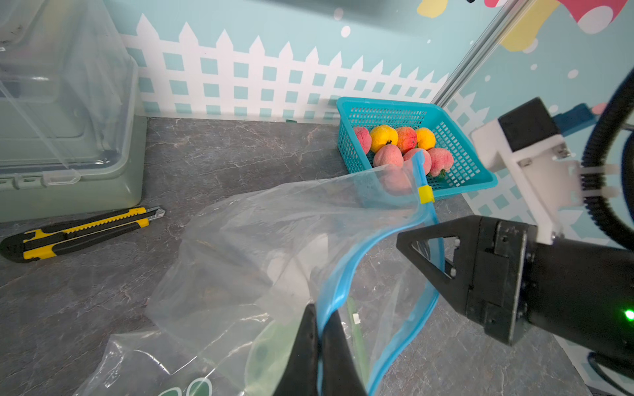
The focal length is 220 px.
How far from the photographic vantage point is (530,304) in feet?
0.455

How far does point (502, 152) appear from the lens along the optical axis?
160 mm

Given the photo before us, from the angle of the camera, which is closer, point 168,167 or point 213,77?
point 168,167

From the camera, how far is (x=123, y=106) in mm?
293

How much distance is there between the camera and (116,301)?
28.2 centimetres

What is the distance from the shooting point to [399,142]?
22.84 inches

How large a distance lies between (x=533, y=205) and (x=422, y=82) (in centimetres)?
62.3

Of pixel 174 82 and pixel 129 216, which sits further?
pixel 174 82

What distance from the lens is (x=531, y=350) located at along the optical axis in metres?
0.432

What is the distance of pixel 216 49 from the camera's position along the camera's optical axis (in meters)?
0.423

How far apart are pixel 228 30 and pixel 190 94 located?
0.152m

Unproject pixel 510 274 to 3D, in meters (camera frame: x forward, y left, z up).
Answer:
(0.138, -0.119, -0.049)

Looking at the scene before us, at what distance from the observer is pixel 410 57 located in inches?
22.73

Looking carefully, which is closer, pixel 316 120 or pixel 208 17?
pixel 208 17

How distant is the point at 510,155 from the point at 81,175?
1.330ft

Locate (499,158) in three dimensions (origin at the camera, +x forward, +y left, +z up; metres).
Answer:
(0.162, -0.132, 0.023)

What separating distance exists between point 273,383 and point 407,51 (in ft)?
2.232

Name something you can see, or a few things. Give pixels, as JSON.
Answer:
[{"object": "clear zip-top bag", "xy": [261, 247]}]
